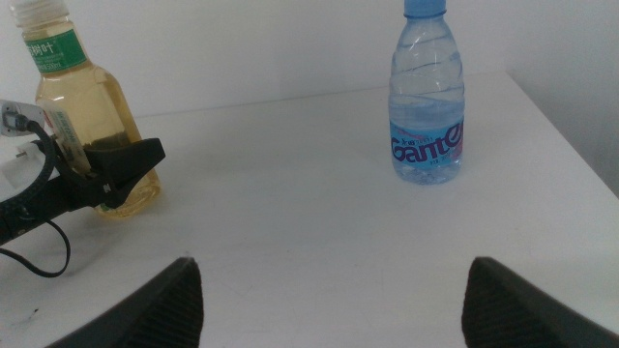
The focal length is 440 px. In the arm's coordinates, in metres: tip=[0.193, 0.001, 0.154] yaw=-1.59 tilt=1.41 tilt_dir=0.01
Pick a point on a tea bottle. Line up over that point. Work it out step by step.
Tea bottle: pixel (82, 116)
Where the gripper would land: below the image
Offset right in the image ≈ -0.206 m
Offset up in the image ≈ 0.260 m
Image right, in the arm's axes = (cos(yaw), sin(yaw)) = (cos(-1.59), sin(-1.59)) = (-0.019, -1.000)
Image up, in the arm's axes = (-sin(yaw), cos(yaw)) = (1.000, -0.019)
Move = offset right * image right + offset up * image up = -0.206 * (-0.019, -1.000) + 0.260 * (1.000, -0.019) = (0.264, 0.201) m
Target = tip + move = (0.193, 0.001) + (0.264, 0.201) = (0.457, 0.202) m
Length of the move = sqrt(0.264^2 + 0.201^2) = 0.332 m
Already lined up (within 0.02 m)? 0.332 >= 0.02, so no
